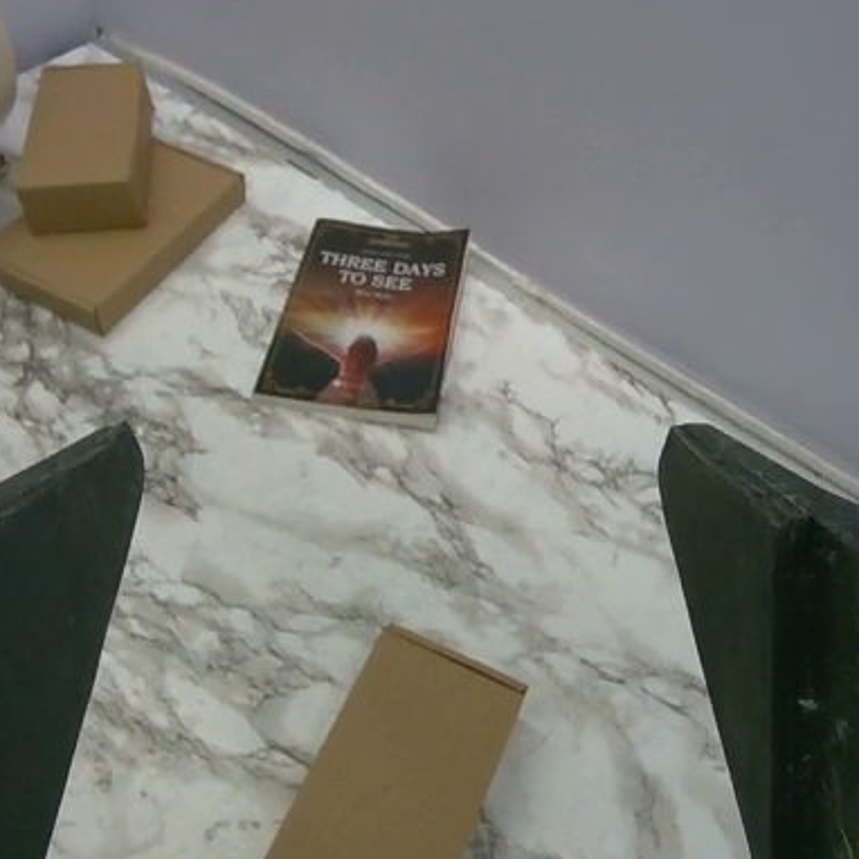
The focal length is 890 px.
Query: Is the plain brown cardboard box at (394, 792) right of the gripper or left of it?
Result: Looks like left.
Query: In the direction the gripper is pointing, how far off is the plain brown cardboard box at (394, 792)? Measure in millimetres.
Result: 29 mm forward.
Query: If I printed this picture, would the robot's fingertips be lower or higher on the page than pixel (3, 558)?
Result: In the picture, the robot's fingertips appear higher than pixel (3, 558).
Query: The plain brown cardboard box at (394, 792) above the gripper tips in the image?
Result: No.
